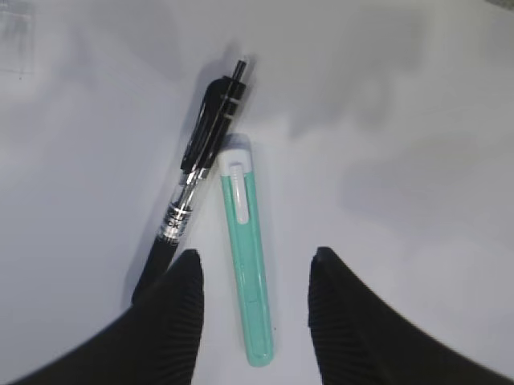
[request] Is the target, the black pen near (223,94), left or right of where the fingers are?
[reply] Left.
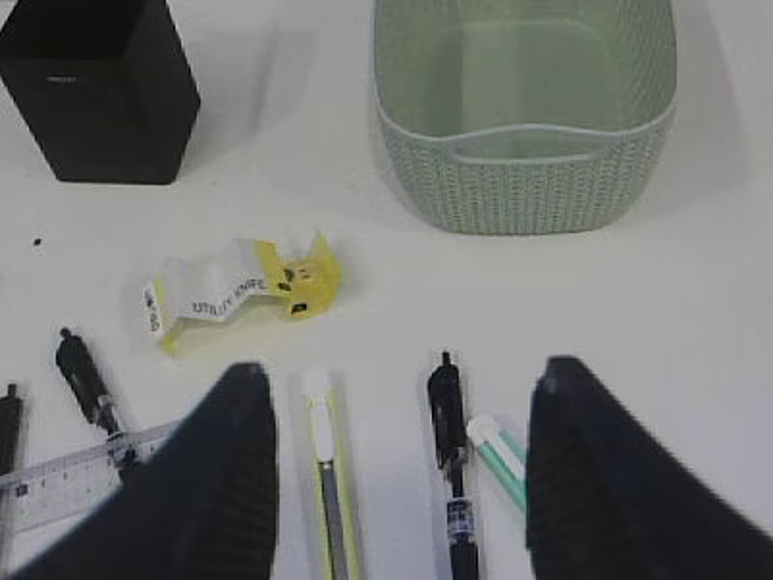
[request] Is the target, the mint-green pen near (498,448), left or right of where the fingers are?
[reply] Right.
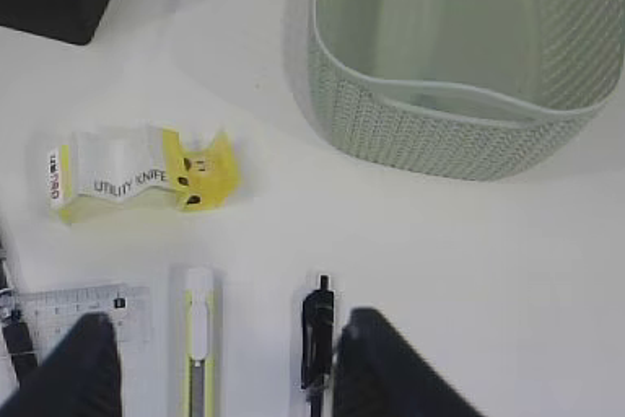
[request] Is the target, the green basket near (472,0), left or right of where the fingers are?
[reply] Right.
